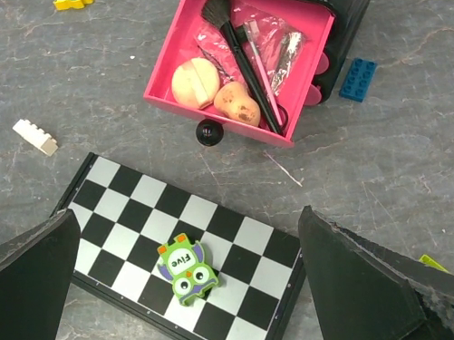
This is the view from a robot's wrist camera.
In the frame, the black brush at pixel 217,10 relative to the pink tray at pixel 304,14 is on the left.
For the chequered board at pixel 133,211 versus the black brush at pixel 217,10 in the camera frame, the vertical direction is down.
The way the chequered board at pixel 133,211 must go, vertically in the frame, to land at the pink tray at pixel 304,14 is up.
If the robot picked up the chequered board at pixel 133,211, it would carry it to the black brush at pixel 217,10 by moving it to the right in the frame.
